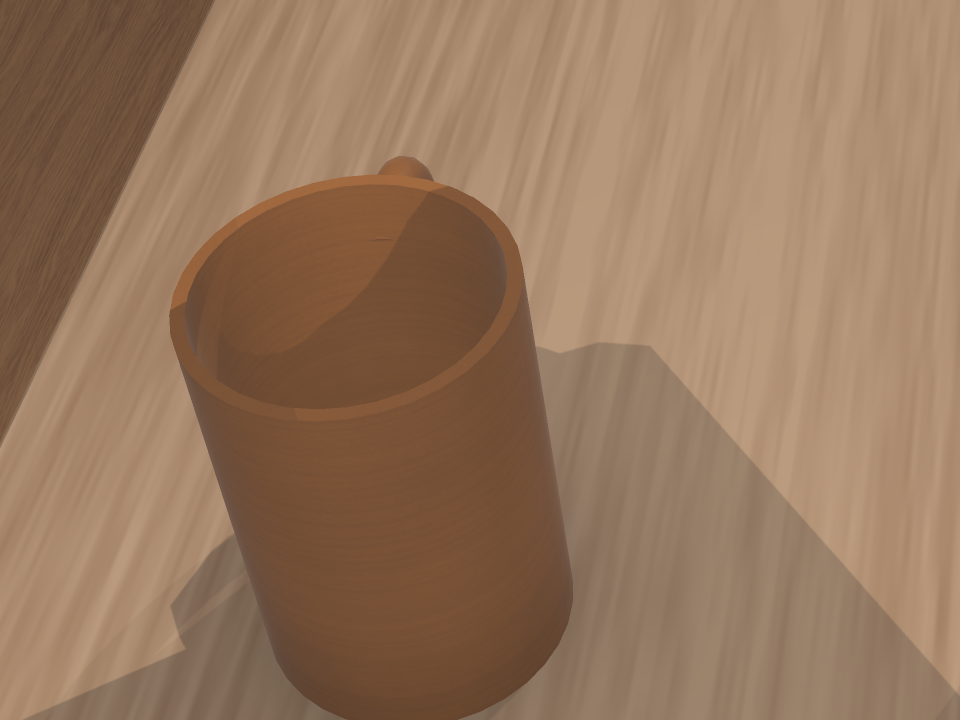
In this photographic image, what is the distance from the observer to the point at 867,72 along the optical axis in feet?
1.918

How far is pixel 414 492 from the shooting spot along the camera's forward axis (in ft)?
1.312

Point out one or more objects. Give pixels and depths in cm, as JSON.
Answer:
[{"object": "mug", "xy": [397, 493], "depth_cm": 39.9}]

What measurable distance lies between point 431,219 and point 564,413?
0.303ft

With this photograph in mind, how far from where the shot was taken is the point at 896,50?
0.590 meters

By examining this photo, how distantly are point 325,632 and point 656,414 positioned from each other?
11.1 cm

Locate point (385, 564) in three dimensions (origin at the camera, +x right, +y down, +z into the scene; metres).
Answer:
(-0.018, 0.039, 0.412)

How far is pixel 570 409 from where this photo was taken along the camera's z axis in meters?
0.509

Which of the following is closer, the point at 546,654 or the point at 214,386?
the point at 214,386

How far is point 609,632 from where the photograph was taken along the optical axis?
46.0 cm

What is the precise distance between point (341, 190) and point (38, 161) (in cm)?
141.9

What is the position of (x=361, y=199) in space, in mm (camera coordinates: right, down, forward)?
(-24, -32, 433)

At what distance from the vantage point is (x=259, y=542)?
1.384 ft

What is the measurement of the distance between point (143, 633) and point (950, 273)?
21.3 centimetres

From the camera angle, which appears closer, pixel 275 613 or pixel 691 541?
pixel 275 613

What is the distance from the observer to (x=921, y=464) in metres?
0.482

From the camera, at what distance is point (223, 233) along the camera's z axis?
1.394ft
